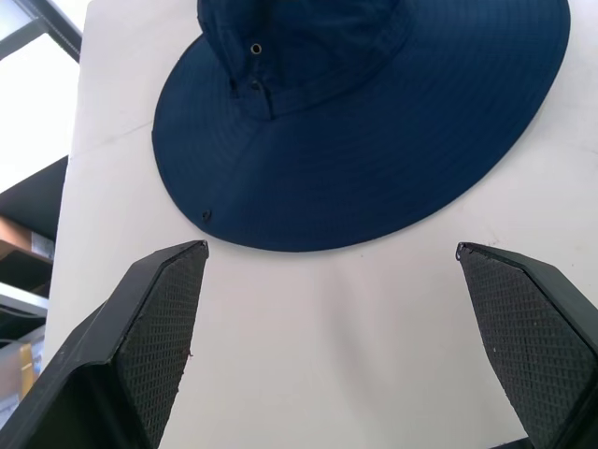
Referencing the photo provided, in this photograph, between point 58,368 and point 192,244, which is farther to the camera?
point 192,244

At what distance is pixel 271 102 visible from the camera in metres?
0.235

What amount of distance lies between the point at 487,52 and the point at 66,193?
15.97 inches

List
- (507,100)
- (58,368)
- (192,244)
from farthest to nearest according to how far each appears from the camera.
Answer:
(507,100) → (192,244) → (58,368)

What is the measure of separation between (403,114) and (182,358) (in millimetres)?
179

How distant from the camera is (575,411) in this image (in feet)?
0.198

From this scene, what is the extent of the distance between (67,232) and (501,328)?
38.9 cm

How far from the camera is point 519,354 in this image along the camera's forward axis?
7.4 cm

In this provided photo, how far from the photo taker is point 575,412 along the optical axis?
6.0 centimetres

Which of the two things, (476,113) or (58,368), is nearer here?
(58,368)

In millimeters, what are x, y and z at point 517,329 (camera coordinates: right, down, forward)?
(45, 21, 75)

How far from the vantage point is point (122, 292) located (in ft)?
0.226

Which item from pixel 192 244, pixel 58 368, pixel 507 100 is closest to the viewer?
pixel 58 368

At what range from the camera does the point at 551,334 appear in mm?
65

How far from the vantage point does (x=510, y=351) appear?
0.078m

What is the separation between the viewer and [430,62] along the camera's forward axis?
21.6 cm

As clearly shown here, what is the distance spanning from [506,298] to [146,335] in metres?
0.074

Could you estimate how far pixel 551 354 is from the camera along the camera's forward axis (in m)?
0.065

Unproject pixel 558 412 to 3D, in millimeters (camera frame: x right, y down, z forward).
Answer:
(45, 32, 64)

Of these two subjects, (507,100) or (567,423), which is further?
(507,100)

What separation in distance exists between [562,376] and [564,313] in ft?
0.035

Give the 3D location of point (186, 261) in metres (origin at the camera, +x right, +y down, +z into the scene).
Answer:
(-0.027, 0.008, 0.087)
